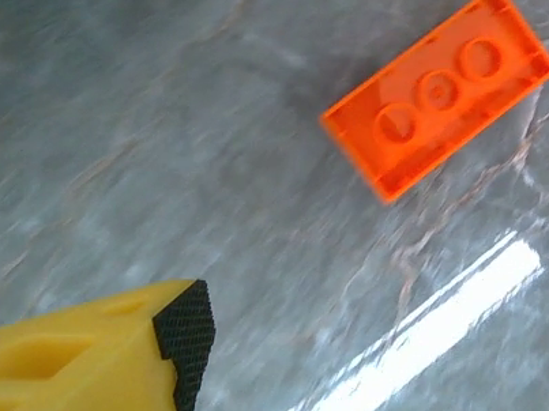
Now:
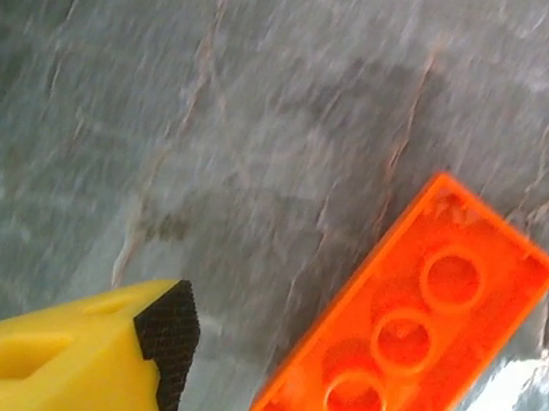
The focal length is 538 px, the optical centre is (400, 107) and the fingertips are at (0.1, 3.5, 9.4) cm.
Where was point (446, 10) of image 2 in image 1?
out of view
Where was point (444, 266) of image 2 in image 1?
[479, 49]
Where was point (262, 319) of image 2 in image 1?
[335, 67]
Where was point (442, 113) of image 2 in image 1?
out of view
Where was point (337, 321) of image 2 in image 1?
[397, 66]
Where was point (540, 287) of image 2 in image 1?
[539, 78]
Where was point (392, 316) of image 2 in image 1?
[436, 72]
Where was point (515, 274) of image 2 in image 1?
[524, 67]
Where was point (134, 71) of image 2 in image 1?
out of view
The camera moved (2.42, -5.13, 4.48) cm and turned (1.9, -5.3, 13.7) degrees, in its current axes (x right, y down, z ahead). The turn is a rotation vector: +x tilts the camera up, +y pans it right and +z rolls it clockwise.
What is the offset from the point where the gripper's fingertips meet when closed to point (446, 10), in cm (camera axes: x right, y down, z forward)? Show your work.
Same point in image 1: out of view, so can't triangulate
Depth ≈ 12.2 cm
Right of the camera = (x - centre x) * depth / focal length = (446 - 400) * 12.2 / 538 = 1.0 cm
Down from the camera = (y - centre y) * depth / focal length = (10 - 107) * 12.2 / 538 = -2.2 cm
Offset = (right, down, depth) - fingertips = (1.0, -2.2, 12.2) - (0.1, 3.5, 9.4) = (0.9, -5.7, 2.8) cm
Between the fingers? no
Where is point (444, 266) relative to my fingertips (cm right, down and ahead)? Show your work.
Same point in image 1: (479, 49)
Lens distortion: small
With the camera's turn undone = (479, 49) rotated by (-1.9, 5.3, -13.7) degrees = (516, 43)
Shift in y = 43 - 266 = -223 px
Pixels from centre = 43 - 107 = -64 px
Depth = (focal length * move down - pixels from centre * move ahead) / shift = (538 * (-5.13) - (-64) * 4.48) / (-223) = (-2759.94 - (-286.72)) / (-223) = -2473.22 / (-223) = 11.1 cm
Right of the camera = (x - centre x) * depth / focal length = (444 - 400) * 11.1 / 538 = 0.9 cm
Down from the camera = (y - centre y) * depth / focal length = (266 - 107) * 11.1 / 538 = 3.3 cm
Offset = (right, down, depth) - fingertips = (0.9, 3.3, 11.1) - (0.1, 3.5, 9.4) = (0.8, -0.2, 1.7) cm
Between the fingers? no
